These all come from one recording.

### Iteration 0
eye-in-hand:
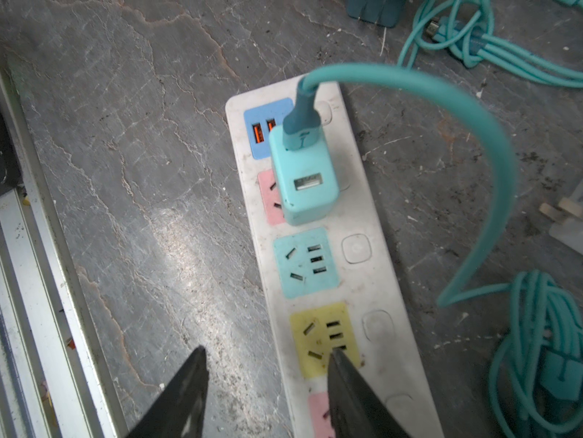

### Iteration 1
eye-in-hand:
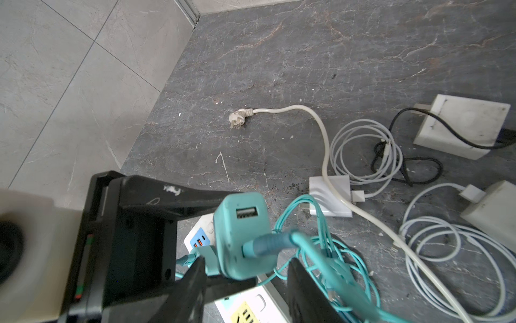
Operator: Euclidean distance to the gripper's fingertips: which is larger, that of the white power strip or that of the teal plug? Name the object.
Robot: white power strip
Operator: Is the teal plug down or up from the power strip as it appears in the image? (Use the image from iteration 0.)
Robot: up
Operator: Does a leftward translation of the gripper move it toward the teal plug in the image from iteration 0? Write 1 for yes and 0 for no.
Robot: 0
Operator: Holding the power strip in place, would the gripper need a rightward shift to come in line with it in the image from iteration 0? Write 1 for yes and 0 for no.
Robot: 1
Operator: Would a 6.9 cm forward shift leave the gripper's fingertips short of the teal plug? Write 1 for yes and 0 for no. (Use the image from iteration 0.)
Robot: 0
